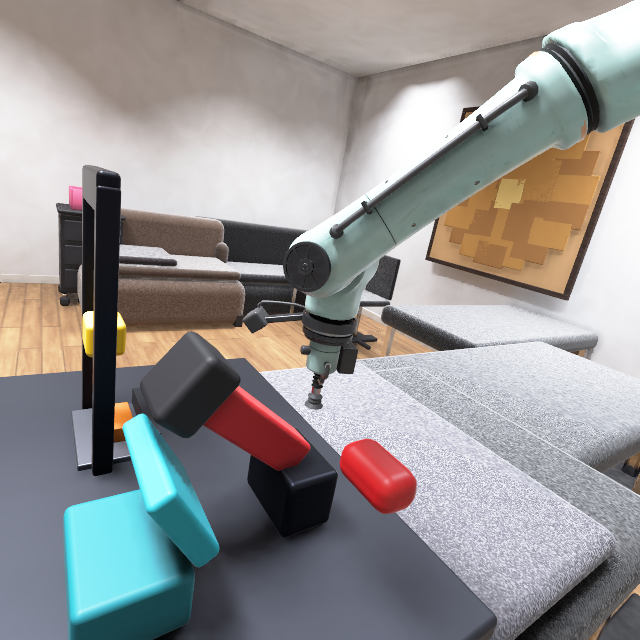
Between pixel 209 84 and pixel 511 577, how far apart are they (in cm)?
514.3

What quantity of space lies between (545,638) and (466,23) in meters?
4.279

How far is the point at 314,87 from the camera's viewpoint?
5.142 m

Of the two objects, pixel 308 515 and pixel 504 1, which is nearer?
pixel 308 515

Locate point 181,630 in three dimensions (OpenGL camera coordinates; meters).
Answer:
(-0.159, -0.355, -0.455)

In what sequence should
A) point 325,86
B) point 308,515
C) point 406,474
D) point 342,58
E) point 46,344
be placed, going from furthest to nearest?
1. point 325,86
2. point 342,58
3. point 46,344
4. point 308,515
5. point 406,474

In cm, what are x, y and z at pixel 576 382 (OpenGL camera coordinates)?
(123.1, -30.0, -191.0)

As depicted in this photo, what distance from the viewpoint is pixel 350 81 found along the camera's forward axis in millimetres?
5385

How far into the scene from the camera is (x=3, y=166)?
376.3cm

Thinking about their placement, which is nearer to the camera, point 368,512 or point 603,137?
point 368,512

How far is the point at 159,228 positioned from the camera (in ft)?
13.155

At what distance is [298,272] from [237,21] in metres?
5.130

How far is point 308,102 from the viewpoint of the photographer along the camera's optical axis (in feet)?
16.947

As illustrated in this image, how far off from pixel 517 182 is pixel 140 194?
3886 millimetres

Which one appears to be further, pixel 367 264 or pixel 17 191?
pixel 17 191

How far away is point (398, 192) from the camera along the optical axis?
0.340 metres

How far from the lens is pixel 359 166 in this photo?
214.02 inches

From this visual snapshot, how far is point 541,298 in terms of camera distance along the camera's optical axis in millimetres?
3479

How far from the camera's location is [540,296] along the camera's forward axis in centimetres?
348.6

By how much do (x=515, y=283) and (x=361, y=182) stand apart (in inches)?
105.54

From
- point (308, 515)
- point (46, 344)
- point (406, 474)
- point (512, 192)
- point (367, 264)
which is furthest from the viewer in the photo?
point (512, 192)

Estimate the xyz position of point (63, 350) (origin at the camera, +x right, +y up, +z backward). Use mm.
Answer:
(-1862, -221, -2887)

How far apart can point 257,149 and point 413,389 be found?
14.562 feet
